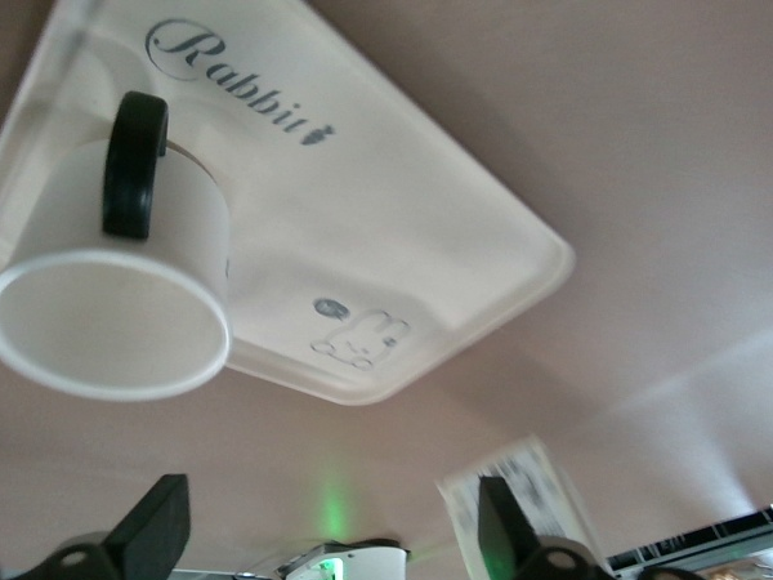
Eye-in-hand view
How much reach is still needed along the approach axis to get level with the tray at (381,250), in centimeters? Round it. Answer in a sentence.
Moving straight along its axis, the tool tip reaches the level of the tray at (381,250) after 15 centimeters.
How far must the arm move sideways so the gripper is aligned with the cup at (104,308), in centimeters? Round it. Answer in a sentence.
The lateral offset of the cup at (104,308) from the gripper fingertips is 12 centimeters left.
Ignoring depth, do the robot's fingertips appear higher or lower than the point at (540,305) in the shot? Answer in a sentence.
The robot's fingertips are lower in the shot.
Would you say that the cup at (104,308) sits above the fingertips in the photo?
Yes.
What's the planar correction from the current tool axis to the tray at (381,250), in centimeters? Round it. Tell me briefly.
Go 2 centimeters right and 9 centimeters up.
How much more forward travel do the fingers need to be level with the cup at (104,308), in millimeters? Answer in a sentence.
For the fingertips to be even with the cup at (104,308), the arm must advance 81 millimeters.
